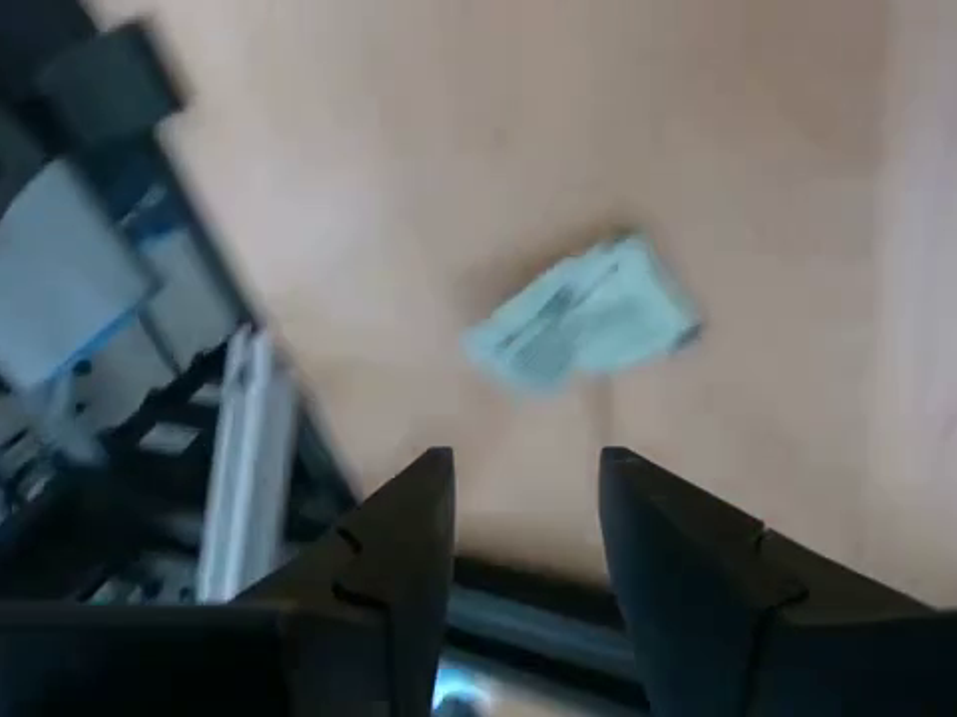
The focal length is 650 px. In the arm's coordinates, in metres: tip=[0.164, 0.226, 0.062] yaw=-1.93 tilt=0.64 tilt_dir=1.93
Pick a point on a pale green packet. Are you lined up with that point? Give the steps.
Pale green packet: pixel (589, 317)
Where the gripper would land, going straight down: (648, 266)
Error right in the image ≈ -0.012 m
Error up in the image ≈ -0.020 m
Image right, in the arm's axes = (cos(yaw), sin(yaw)) = (cos(-1.93), sin(-1.93)) = (-0.352, -0.936)
Image up, in the arm's axes = (-sin(yaw), cos(yaw)) = (0.936, -0.352)
Move = error right × image right + error up × image up = -0.012 × (-0.352, -0.936) + (-0.020) × (0.936, -0.352) = (-0.014, 0.018) m
Target = tip + move = (0.164, 0.226) + (-0.014, 0.018) = (0.150, 0.244) m
Length of the move = √((-0.014)² + 0.018²) = 0.023 m
Lined up (within 0.02 m)? 0.023 ≥ 0.02, so no
